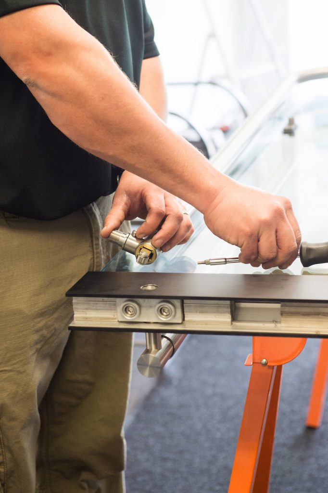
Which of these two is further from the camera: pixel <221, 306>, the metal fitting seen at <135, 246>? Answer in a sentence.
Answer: The metal fitting seen at <135, 246> is the farther one.
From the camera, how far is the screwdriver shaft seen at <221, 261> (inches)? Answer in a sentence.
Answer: That's 40.0 inches.
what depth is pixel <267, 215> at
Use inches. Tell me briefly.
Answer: Around 37.4 inches.
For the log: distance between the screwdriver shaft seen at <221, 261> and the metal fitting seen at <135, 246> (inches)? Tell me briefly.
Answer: 4.1 inches or so.
